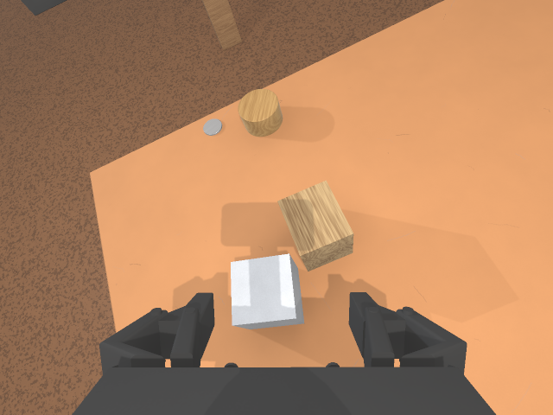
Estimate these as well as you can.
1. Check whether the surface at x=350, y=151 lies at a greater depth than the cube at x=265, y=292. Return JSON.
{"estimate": true}
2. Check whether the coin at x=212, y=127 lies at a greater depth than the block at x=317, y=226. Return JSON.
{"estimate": true}
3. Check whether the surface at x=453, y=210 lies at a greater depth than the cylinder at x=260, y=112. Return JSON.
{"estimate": false}
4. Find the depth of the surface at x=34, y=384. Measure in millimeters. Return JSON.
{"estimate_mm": 1187}
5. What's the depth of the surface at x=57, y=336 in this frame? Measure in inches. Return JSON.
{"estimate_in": 49.0}
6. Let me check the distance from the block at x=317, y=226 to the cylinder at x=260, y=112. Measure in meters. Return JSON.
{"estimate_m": 0.138}
